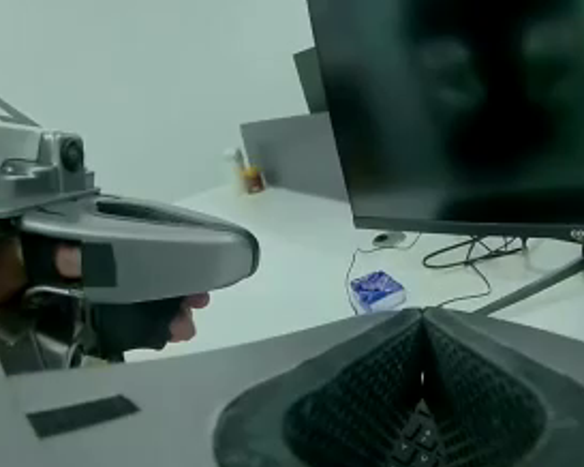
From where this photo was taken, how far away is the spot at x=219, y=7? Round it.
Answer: About 77 inches
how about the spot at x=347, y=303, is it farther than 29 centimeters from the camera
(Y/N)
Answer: Y
